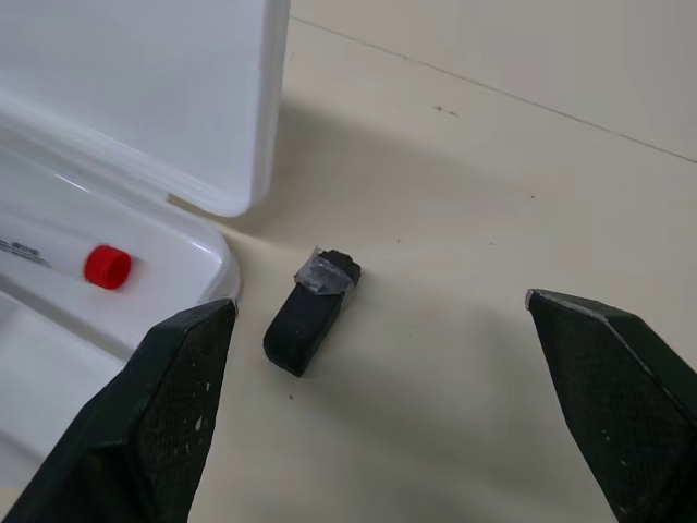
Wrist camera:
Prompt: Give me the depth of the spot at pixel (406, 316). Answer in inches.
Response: approximately 5.9 inches

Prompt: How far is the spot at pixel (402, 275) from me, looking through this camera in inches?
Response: approximately 6.2 inches

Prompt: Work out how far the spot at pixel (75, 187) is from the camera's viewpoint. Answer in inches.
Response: approximately 6.3 inches

